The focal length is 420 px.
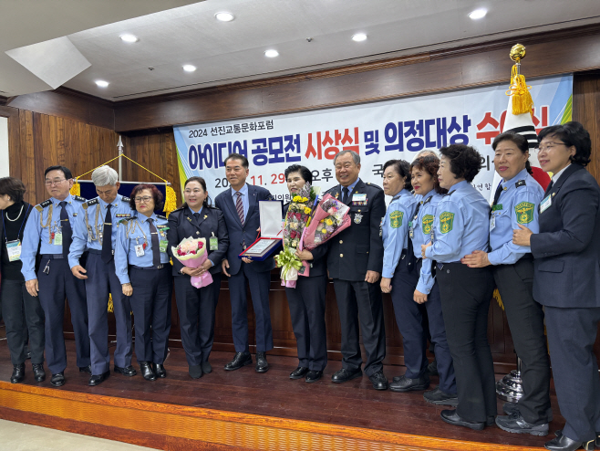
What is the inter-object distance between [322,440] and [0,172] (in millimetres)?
4355

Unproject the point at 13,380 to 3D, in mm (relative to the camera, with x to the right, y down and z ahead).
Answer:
(-2143, 1155, 3127)

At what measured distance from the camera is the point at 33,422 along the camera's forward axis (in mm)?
2947

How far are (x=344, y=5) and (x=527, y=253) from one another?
2500 mm

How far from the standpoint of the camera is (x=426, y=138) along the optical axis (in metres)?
4.48

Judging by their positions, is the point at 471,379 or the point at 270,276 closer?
the point at 471,379

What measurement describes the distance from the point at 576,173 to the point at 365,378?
1.83 metres

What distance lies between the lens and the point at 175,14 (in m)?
3.46

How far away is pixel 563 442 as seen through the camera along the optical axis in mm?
1862

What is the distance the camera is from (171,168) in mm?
5867

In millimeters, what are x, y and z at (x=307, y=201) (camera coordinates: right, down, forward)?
(51, -159, 2750)

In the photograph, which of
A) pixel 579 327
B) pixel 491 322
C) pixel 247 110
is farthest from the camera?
pixel 247 110

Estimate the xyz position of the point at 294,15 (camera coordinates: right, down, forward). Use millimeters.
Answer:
(-43, -1797, 3592)

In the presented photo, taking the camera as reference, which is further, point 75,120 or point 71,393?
point 75,120

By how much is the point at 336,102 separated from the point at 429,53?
111cm

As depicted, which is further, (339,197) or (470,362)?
(339,197)

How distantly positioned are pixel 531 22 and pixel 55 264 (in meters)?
4.51

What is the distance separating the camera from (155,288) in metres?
3.12

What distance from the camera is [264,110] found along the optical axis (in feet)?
16.9

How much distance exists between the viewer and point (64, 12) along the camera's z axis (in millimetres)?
2652

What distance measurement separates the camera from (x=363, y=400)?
99.6 inches

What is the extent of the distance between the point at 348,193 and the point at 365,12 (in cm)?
174

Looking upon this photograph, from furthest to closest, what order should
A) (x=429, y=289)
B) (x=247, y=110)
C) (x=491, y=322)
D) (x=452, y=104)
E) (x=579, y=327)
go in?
(x=247, y=110) → (x=452, y=104) → (x=491, y=322) → (x=429, y=289) → (x=579, y=327)
